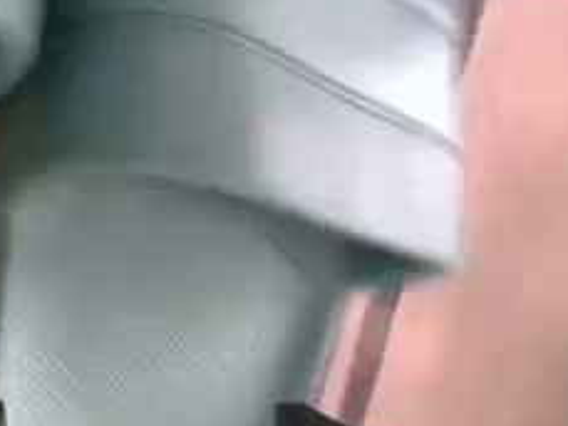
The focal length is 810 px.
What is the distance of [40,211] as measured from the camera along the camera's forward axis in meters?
0.148

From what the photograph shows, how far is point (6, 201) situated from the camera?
0.473 feet

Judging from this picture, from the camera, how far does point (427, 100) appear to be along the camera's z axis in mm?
170

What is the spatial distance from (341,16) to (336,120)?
0.018 metres

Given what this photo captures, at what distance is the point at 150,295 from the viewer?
0.166 m

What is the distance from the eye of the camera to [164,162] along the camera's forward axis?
0.129 metres

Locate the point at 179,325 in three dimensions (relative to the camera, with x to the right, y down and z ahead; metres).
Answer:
(-0.022, 0.024, 0.172)

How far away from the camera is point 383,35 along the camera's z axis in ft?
0.525

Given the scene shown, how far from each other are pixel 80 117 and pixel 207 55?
0.073 feet

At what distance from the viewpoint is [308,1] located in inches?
5.77

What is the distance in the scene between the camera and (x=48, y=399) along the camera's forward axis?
153mm

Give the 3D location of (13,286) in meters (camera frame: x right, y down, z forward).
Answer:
(-0.050, 0.013, 0.146)

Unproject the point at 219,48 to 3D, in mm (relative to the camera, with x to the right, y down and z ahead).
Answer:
(-11, -26, 133)

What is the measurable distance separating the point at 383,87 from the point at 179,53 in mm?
43

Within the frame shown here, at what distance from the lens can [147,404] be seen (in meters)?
0.168
